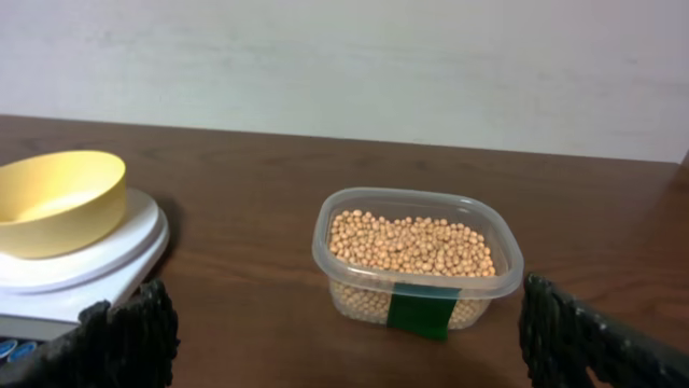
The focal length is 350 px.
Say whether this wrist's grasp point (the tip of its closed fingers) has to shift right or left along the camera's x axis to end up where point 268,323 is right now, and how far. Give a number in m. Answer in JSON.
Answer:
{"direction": "left", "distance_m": 0.060}

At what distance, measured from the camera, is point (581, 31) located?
20.24 inches

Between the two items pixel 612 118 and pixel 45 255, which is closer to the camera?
pixel 45 255

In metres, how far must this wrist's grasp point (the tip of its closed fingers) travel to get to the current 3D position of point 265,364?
0.20

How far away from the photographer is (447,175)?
519 mm

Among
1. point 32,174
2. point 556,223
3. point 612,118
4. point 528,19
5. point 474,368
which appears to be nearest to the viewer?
point 474,368

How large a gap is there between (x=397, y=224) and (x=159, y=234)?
0.23 m

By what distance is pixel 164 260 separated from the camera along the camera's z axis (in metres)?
0.35

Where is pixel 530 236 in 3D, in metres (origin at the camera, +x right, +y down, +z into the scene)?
(0.217, 0.051, 0.398)

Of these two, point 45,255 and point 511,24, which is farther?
point 511,24

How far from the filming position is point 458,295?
0.24 m

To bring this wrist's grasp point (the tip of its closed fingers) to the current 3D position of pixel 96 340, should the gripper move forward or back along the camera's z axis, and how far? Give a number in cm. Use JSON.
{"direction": "back", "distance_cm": 2.8}

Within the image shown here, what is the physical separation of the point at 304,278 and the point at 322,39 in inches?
14.91

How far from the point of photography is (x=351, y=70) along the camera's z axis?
56.1cm

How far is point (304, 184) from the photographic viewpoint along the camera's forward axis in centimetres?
48.4

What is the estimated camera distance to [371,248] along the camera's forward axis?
29.5 centimetres

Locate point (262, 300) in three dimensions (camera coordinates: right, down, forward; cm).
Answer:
(-7.0, 9.6, 31.1)

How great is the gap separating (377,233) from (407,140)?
13.40 inches

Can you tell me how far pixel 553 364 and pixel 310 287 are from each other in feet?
0.86

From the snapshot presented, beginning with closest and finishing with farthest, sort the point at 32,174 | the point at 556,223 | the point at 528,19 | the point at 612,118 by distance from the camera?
1. the point at 32,174
2. the point at 556,223
3. the point at 528,19
4. the point at 612,118

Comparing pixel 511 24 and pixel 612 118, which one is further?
pixel 612 118

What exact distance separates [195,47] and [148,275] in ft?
1.26

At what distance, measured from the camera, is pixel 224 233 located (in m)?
0.39

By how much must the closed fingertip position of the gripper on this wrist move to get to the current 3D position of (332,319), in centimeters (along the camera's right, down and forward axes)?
(-0.7, 7.3, 20.1)

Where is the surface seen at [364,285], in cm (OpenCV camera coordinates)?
(1.6, 6.5, 24.4)

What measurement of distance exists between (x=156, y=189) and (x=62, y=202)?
128 mm

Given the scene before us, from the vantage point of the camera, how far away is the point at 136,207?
0.36 m
